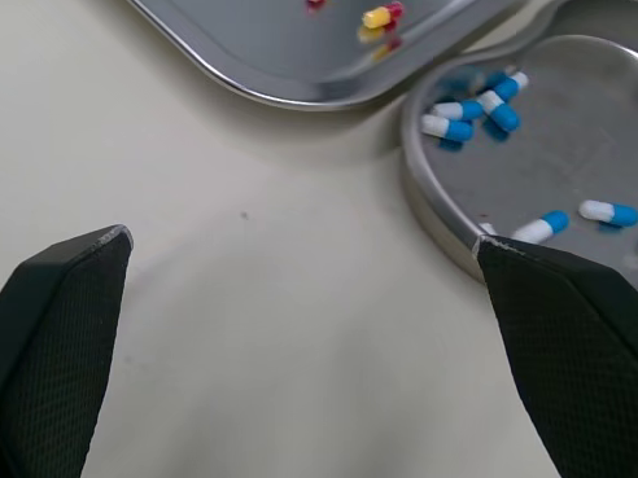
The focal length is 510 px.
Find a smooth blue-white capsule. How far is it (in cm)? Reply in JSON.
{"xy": [502, 113], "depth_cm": 19.9}
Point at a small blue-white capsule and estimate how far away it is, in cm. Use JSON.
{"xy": [462, 112], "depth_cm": 19.8}
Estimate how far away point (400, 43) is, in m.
0.228
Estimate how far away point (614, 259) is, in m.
0.183
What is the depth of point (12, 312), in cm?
6.5
